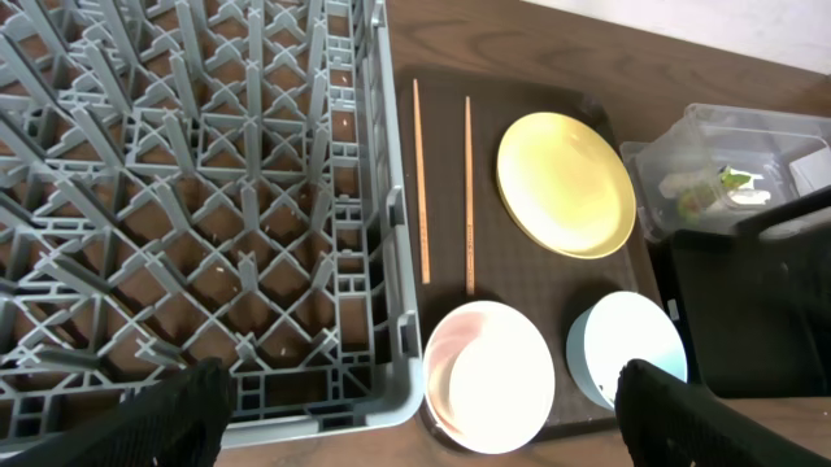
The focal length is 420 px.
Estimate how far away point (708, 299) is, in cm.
51.3
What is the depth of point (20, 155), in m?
0.309
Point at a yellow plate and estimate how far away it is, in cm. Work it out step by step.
Pixel: (566, 192)
Edge pixels: (508, 130), (622, 244)
Size in the image = sqrt((622 - 508)^2 + (244 - 130)^2) = 161 px
True size ≈ 18.4 cm
Distance from the camera = focal length * true size / size in the image = 420 * 18.4 / 161 = 48.0 cm
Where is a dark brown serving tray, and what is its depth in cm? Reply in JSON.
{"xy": [549, 284], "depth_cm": 44.9}
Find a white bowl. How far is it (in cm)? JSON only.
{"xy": [621, 331], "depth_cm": 44.2}
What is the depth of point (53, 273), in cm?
29.5
